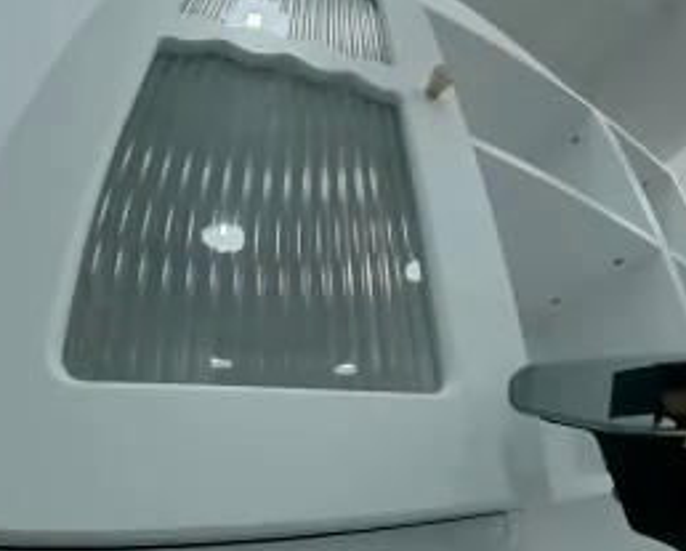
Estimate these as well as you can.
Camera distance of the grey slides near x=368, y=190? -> Not in frame
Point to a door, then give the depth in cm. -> x=251, y=248, 20.6 centimeters
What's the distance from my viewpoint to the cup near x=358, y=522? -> No cup in this image
